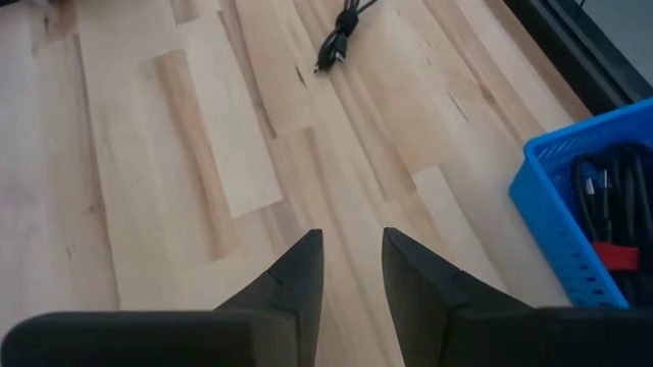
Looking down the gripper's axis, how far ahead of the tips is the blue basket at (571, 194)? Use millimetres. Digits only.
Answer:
118
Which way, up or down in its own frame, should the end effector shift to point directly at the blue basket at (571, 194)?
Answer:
down
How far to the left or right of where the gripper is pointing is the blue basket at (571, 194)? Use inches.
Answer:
right 6.4
